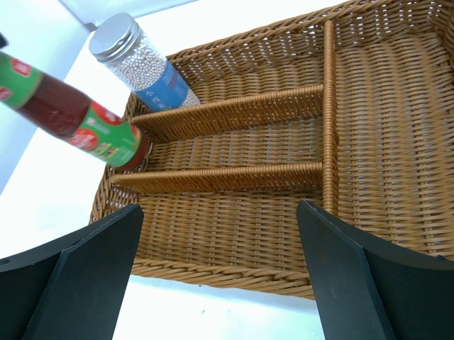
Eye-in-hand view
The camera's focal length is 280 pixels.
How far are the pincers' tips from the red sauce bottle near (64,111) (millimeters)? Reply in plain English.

The red sauce bottle near (64,111) lies roughly 189 millimeters from the fingertips.

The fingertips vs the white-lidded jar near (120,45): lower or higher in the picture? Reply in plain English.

In the picture, the fingertips appear lower than the white-lidded jar near (120,45).

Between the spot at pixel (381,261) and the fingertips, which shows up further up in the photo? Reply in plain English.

In the photo, the fingertips appear further up.

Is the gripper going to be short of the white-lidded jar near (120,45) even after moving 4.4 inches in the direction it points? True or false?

True

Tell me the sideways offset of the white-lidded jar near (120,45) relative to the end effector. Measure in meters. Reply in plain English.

With respect to the gripper tips, the lateral displacement of the white-lidded jar near (120,45) is 0.10 meters to the left.

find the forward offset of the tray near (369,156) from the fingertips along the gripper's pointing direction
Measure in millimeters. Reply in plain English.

For the fingertips to be even with the tray near (369,156), the arm must advance 104 millimeters.

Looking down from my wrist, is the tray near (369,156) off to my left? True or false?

False

